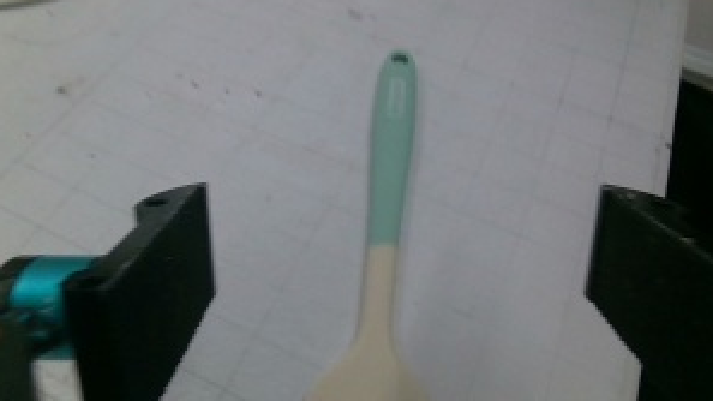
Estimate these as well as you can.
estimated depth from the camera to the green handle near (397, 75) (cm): 24.7
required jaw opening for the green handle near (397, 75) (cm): 1.6
